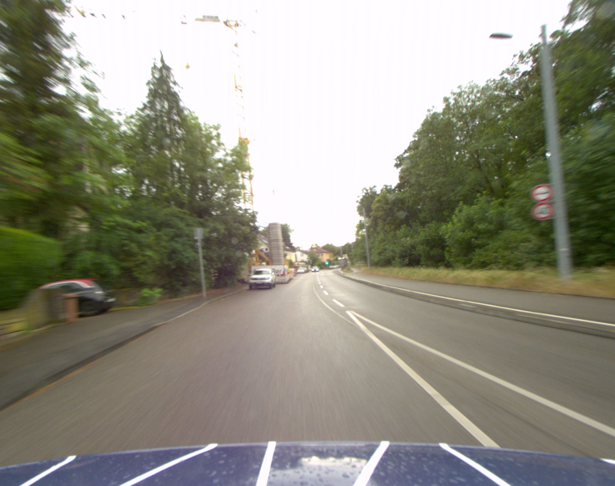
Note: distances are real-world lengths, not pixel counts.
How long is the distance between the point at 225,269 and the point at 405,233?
19.2m

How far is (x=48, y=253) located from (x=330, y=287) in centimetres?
1918

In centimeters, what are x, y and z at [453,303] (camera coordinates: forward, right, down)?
(1229, 505, 217)

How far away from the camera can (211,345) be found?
7249mm

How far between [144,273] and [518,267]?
18.4 m

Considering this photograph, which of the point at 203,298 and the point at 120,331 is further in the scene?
the point at 203,298

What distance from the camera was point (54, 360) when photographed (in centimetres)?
564

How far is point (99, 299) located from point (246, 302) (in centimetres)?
669

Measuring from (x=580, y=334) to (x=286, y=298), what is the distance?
39.3ft

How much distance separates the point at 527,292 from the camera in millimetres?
12874

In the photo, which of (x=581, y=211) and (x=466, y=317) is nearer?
(x=466, y=317)

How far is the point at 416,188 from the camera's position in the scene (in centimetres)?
3858

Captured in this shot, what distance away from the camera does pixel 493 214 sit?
22.2 m

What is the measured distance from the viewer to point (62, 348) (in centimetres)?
650

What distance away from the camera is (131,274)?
14.9 metres

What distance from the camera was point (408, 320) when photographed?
32.6 ft

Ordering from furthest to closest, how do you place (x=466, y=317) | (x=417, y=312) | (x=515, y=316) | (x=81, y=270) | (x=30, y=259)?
(x=81, y=270)
(x=417, y=312)
(x=466, y=317)
(x=515, y=316)
(x=30, y=259)

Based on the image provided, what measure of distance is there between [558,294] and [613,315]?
3.49m

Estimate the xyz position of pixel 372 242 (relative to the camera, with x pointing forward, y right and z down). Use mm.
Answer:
(55731, 9987, 149)

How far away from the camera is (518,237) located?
740 inches

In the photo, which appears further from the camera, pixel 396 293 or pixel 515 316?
pixel 396 293

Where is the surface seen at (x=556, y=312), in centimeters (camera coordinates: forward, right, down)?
(927, 634, 185)

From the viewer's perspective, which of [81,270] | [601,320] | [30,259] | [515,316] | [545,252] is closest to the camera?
[30,259]
